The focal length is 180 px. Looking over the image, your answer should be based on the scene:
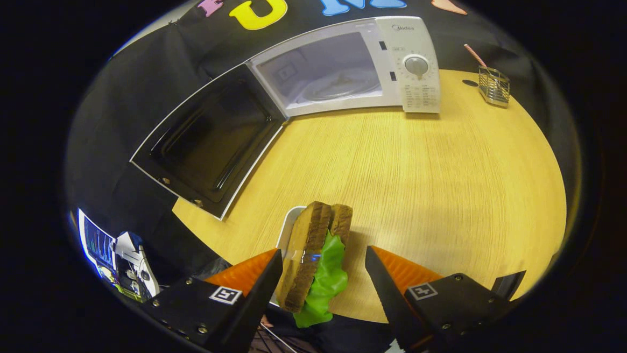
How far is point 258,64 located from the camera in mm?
325

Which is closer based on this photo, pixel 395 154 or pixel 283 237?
pixel 283 237

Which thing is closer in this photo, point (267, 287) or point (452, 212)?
point (267, 287)

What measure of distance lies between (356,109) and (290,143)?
0.195 metres

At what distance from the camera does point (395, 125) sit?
0.320 meters

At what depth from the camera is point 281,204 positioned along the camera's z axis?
0.304 meters

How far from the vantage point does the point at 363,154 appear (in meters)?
0.303

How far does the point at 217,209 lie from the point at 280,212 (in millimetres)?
158

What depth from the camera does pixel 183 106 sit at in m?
0.230

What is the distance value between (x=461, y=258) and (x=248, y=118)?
492mm

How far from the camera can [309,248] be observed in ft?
0.423

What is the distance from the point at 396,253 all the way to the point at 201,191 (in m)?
0.356

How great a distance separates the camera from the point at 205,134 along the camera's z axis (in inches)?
11.55

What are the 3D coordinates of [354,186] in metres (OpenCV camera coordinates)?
(0.063, 0.017, 0.267)

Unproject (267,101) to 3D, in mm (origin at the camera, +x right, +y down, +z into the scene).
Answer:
(-119, -220, 406)

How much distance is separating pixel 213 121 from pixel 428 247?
432 mm

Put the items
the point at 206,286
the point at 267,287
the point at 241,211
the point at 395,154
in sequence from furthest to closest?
the point at 241,211
the point at 395,154
the point at 267,287
the point at 206,286

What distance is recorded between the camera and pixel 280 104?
0.426 metres

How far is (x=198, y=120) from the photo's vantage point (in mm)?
272

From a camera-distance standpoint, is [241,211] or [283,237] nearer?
[283,237]

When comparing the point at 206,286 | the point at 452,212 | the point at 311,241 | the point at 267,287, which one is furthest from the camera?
the point at 452,212

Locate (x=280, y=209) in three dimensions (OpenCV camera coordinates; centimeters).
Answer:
(-5.7, 6.4, 29.7)

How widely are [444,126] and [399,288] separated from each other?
345 mm
